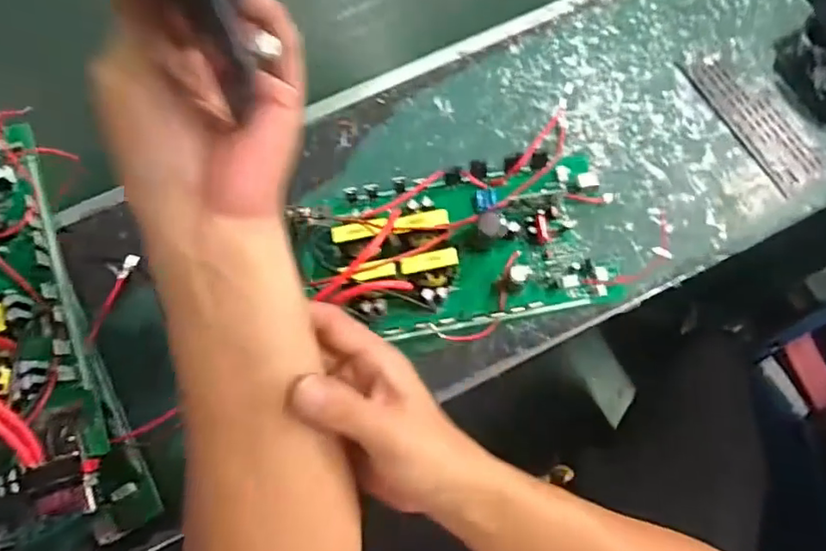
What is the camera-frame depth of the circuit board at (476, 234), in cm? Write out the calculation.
Edges: (297, 259), (604, 195)
True span parallel to the image plane ~ 24.2 cm
Apparent span = sqrt((604 - 297)**2 + (259 - 195)**2) = 314 px
Focal length ~ 560 px
Depth = focal length * true span / apparent span = 560 * 24.2 / 314 = 43.2 cm
